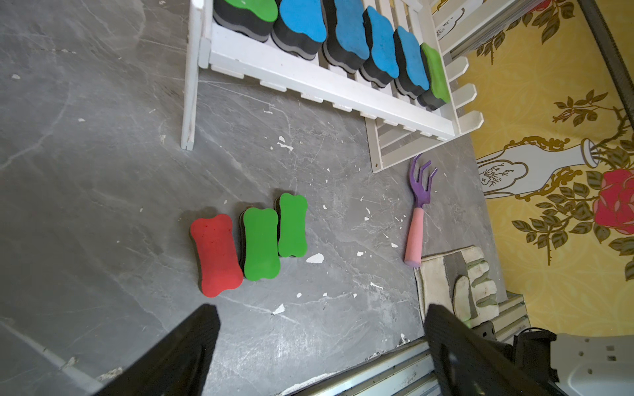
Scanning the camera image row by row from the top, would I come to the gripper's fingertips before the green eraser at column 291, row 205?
No
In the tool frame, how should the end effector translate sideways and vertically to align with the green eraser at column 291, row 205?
Left by 3.2 centimetres; down by 4.8 centimetres
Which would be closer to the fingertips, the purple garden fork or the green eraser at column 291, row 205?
The green eraser
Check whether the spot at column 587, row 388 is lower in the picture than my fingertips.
Yes
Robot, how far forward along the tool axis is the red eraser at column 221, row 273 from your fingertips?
Approximately 9.5 centimetres
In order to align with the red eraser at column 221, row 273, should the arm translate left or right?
Left
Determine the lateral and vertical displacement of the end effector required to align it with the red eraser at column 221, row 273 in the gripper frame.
Left by 9.3 centimetres; down by 7.3 centimetres
